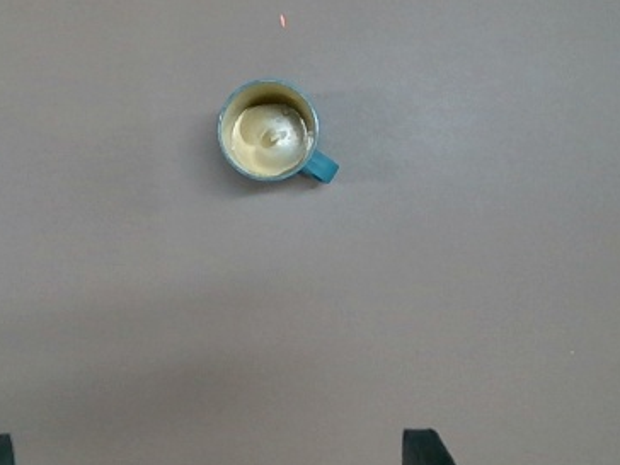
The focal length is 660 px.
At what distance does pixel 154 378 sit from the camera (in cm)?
63.3

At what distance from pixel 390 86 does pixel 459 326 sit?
23.5 centimetres

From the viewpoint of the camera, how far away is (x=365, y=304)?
63.6 centimetres

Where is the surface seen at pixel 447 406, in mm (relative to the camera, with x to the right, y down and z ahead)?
(128, 164, 643)

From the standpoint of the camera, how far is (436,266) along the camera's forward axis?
0.636m

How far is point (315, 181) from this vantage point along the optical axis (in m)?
0.629

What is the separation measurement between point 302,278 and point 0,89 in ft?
1.137

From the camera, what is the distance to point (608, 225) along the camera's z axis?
639 mm

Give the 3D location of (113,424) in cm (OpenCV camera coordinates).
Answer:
(-19.2, 18.7, 63.4)

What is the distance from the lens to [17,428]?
2.072 ft

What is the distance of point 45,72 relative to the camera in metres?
0.615

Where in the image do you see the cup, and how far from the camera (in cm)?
(268, 133), 62.0 cm

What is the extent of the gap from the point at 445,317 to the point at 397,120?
0.629 feet

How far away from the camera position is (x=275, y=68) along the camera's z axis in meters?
0.622

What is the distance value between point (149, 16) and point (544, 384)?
20.18 inches
